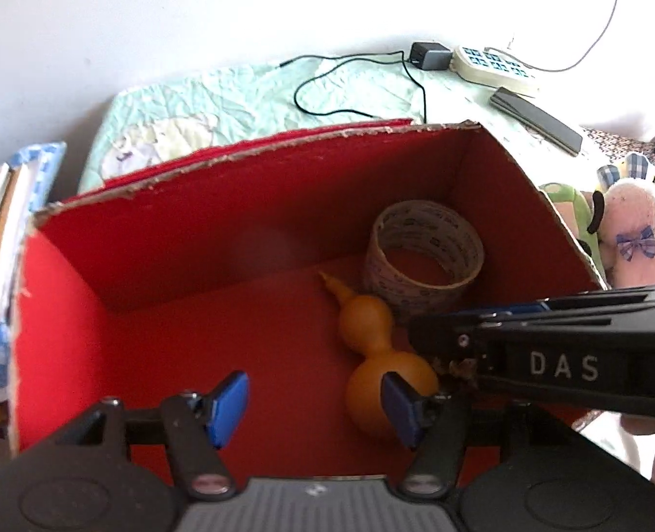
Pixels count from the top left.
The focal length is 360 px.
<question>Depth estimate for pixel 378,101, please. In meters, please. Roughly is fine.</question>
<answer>Maybe 0.46 meters.</answer>
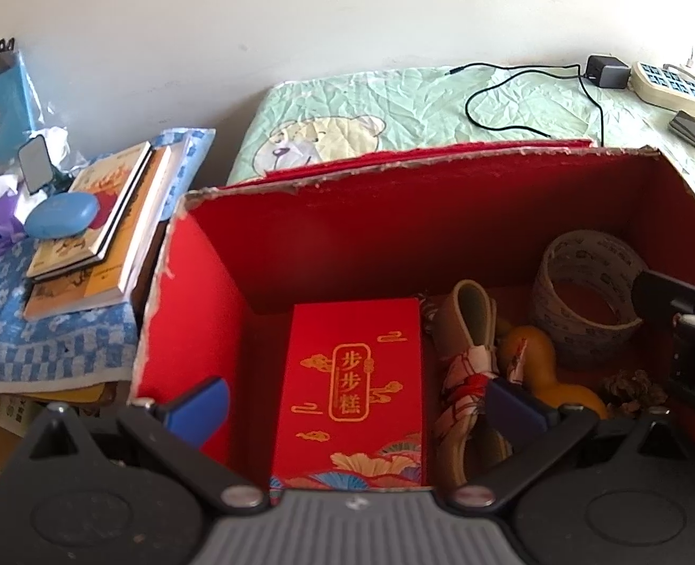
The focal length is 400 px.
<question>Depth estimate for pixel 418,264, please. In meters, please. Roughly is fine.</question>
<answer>Maybe 0.26 meters.</answer>
